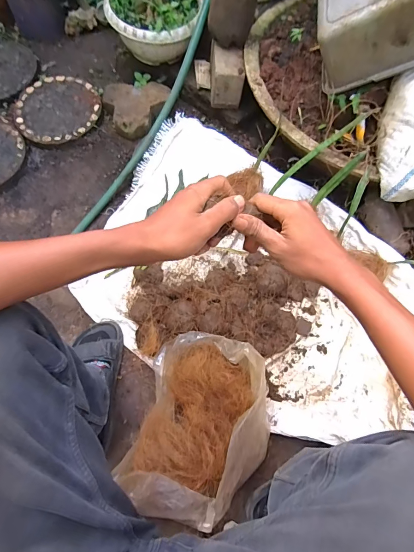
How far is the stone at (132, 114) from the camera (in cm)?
95.7
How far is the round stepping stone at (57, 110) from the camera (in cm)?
97.1
